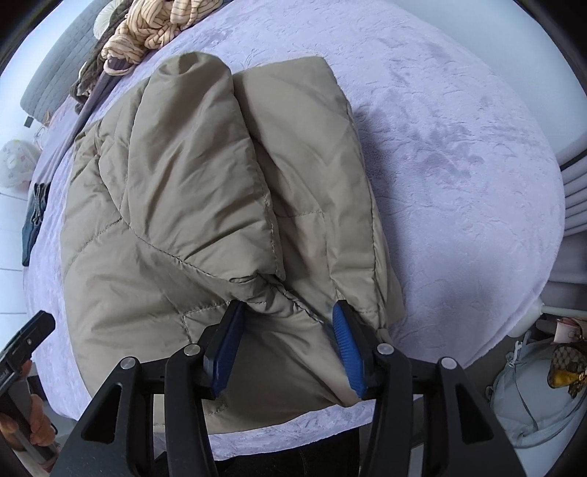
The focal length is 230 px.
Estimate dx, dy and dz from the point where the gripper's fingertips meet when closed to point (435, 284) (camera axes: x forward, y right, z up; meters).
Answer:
(0.006, 0.105, 0.012)

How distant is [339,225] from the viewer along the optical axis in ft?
0.348

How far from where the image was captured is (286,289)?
12.1cm

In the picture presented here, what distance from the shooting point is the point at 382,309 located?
0.331ft

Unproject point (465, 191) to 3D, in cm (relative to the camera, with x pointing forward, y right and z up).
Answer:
(13.6, 14.3, 4.7)

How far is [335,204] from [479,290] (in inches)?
5.34

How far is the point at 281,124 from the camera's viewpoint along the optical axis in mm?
114

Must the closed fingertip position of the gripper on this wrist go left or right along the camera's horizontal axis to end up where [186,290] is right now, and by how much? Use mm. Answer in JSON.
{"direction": "left", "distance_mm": 58}

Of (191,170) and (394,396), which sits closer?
(394,396)

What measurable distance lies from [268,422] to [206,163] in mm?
146

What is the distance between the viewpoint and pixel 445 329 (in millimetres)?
128

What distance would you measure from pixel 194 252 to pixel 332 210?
0.242 feet

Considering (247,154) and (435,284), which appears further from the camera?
(435,284)

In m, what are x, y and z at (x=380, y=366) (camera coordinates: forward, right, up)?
(0.067, 0.033, -0.041)

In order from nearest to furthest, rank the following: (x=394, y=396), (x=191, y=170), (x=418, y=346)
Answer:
1. (x=394, y=396)
2. (x=191, y=170)
3. (x=418, y=346)

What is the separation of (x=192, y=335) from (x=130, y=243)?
73mm

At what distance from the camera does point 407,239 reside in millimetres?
146

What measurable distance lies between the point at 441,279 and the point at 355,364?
0.109 metres

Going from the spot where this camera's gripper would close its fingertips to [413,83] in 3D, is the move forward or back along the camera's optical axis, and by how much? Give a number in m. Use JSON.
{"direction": "forward", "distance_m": 0.033}

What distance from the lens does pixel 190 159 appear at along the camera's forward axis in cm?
10.2

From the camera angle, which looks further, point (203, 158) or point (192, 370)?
point (203, 158)

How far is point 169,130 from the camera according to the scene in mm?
104

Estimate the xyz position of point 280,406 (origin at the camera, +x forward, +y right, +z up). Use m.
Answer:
(0.102, -0.005, -0.086)

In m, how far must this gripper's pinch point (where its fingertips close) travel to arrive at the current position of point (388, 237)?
0.087

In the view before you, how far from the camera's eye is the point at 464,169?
137mm

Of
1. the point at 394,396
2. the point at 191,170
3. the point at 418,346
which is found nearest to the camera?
the point at 394,396

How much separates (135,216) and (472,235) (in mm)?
237
